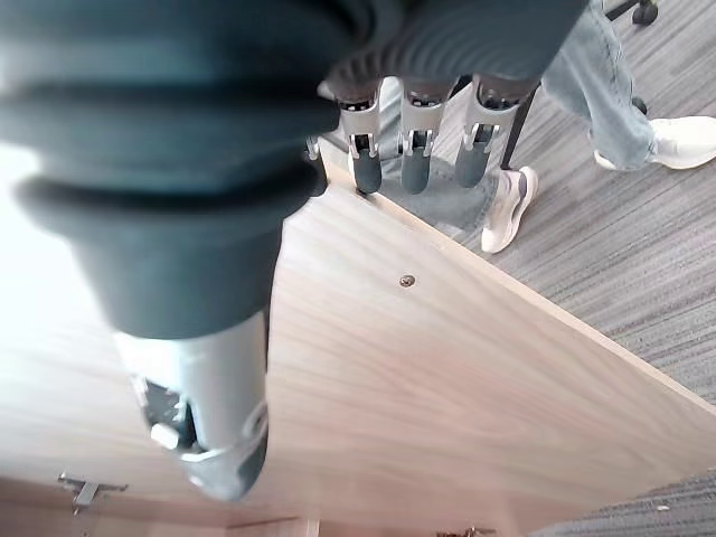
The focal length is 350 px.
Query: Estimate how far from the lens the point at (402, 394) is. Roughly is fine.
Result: 29 centimeters
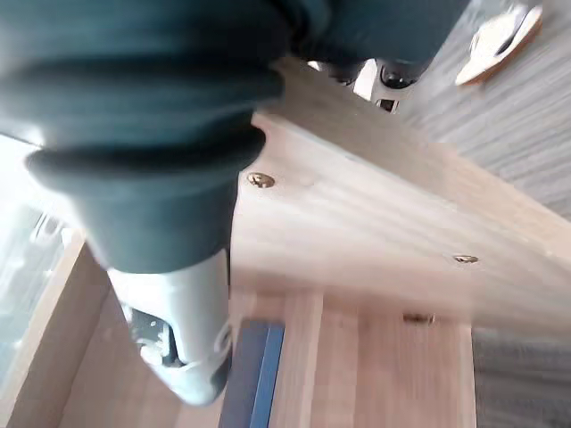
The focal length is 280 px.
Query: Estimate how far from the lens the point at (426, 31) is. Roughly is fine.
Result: 8 centimeters
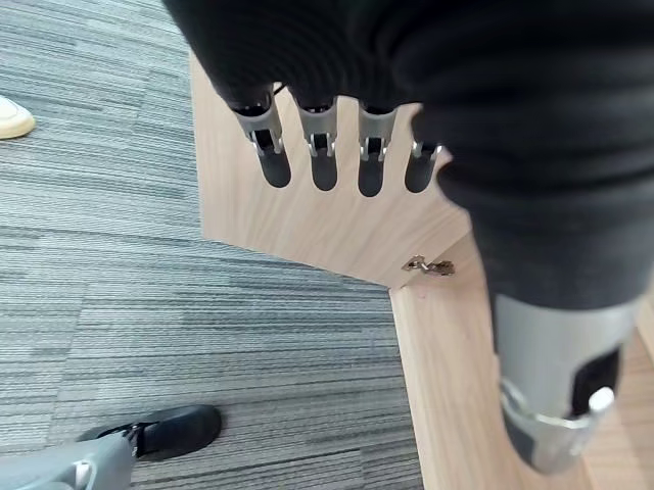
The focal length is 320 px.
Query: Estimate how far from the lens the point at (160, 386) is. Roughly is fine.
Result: 48 centimeters
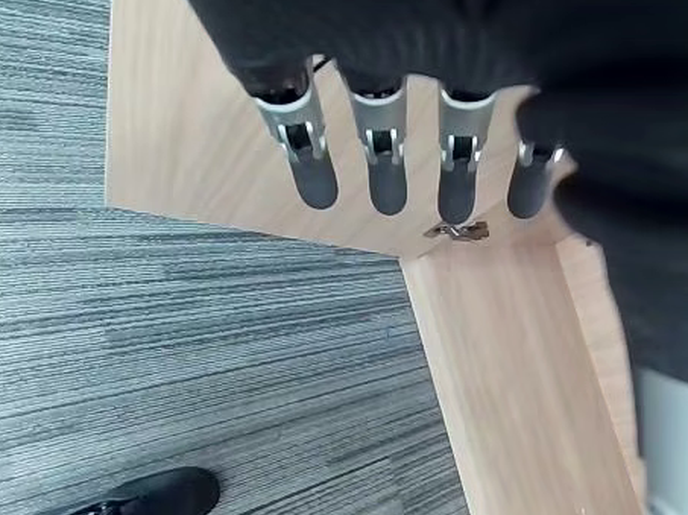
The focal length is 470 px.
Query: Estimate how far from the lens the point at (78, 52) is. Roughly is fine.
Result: 65 centimeters
